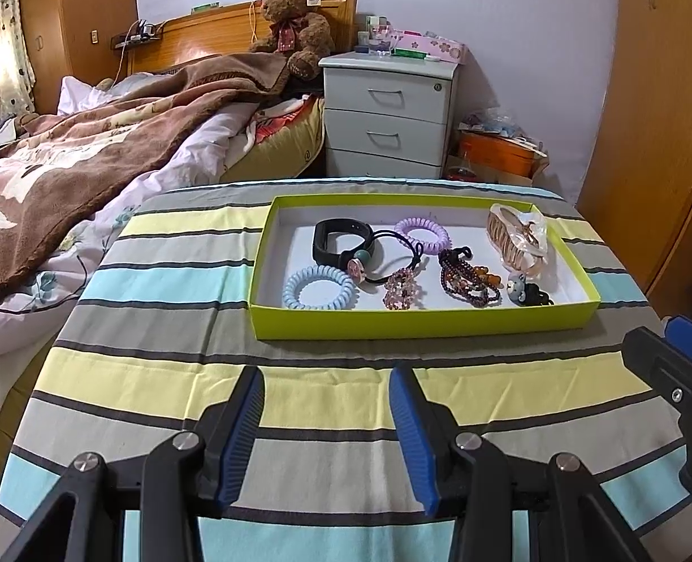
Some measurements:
What's the depth of the small black charm near x=528, y=292 in this frame?
a) 6.0 inches b) 10.0 inches c) 16.6 inches
b
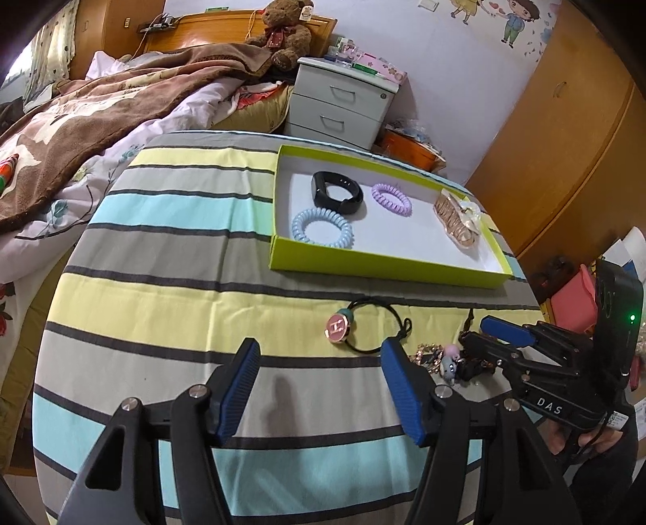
What's the depth of the round pink charm near x=341, y=327 in this frame?
a) 3.8 inches b) 16.7 inches c) 6.3 inches d) 10.2 inches
c
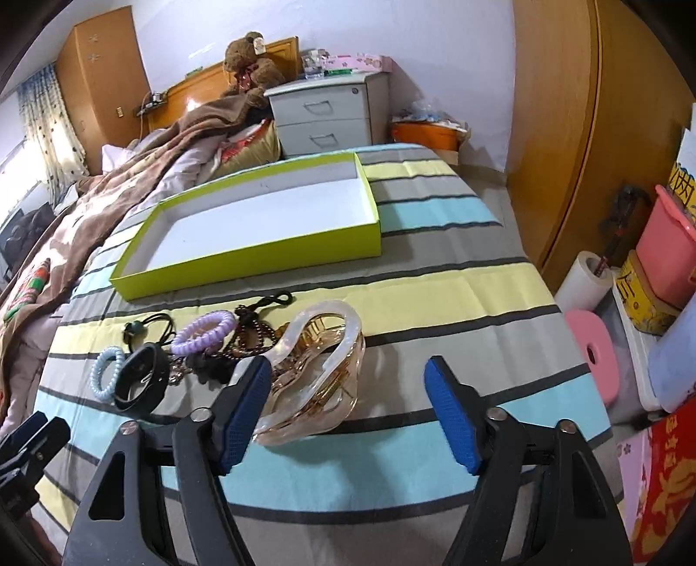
What's the depth of the spot at x=386, y=110 in this frame?
a) 18.6 inches b) 39.3 inches
b
